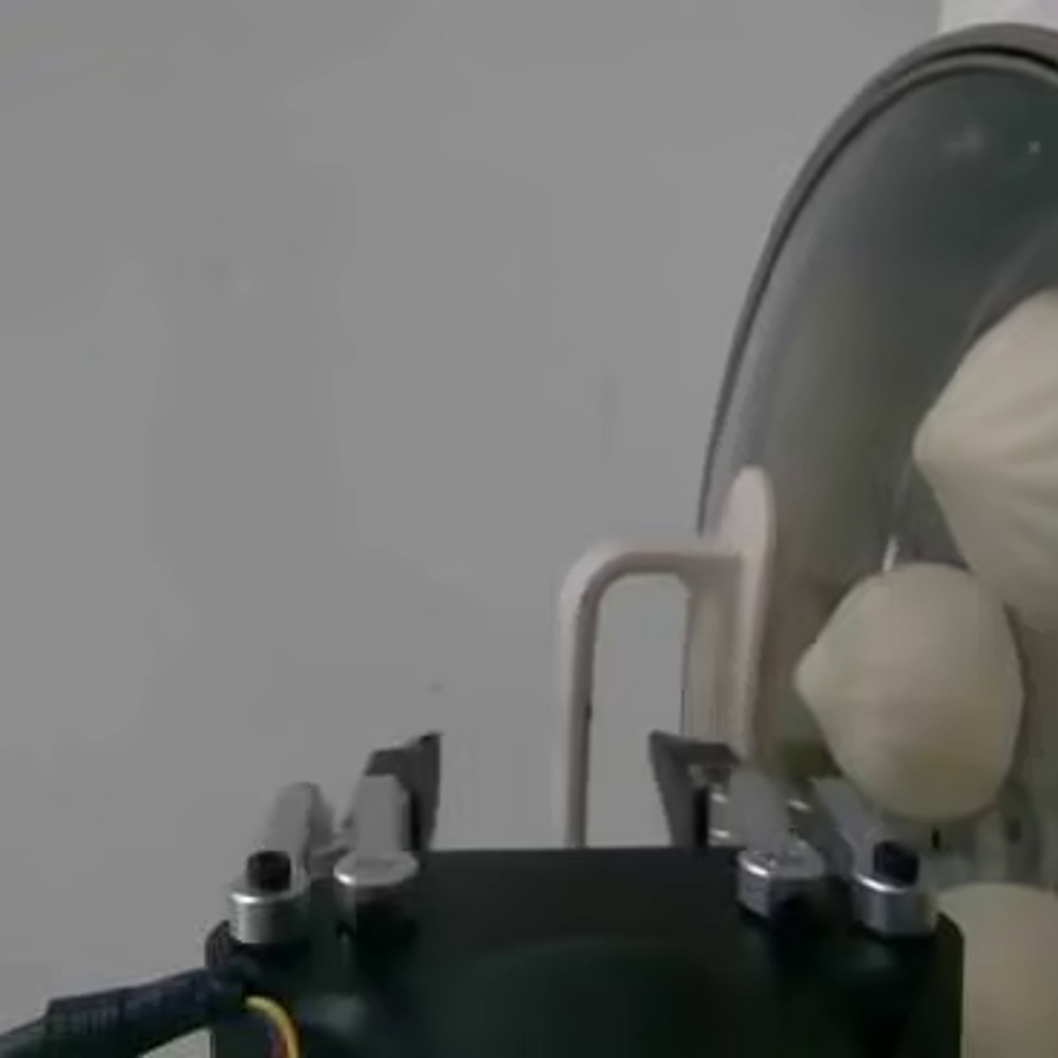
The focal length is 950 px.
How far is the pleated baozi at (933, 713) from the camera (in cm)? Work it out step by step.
Real size: about 7.2 cm
Opposite edges: (865, 582), (982, 807)
Apparent size = sqrt((982 - 865)^2 + (807 - 582)^2) = 254 px
Depth = focal length * real size / apparent size = 950 * 7.2 / 254 = 26.9 cm
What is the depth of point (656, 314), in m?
0.52
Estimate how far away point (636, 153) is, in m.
0.51
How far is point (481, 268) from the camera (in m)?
0.52
